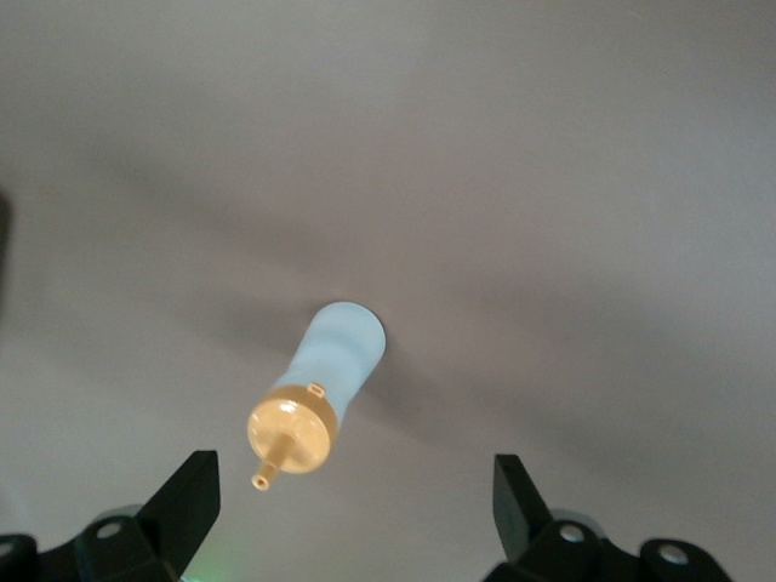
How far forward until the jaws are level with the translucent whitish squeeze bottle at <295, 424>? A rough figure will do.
Estimated 11 cm.
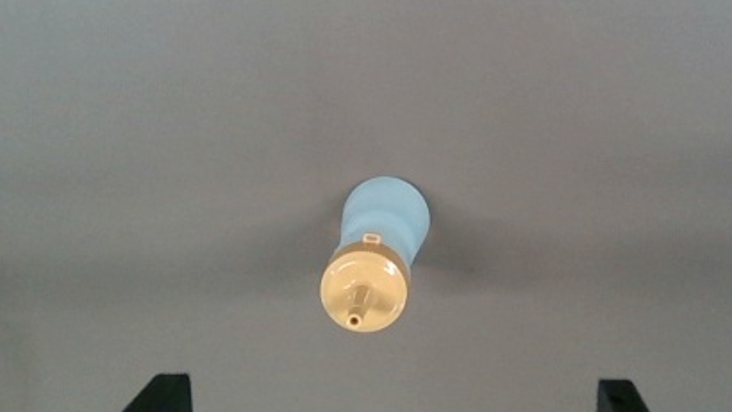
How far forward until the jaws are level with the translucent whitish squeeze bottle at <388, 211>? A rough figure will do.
Estimated 33 cm.
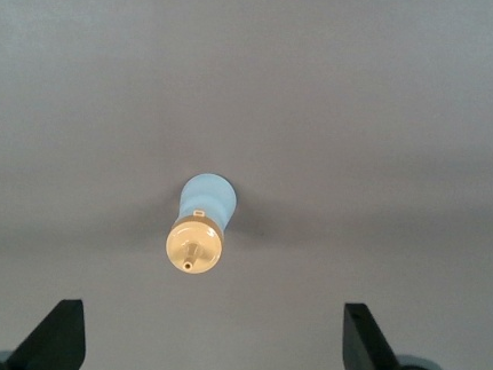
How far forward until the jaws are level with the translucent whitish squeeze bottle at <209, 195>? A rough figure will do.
Estimated 33 cm.
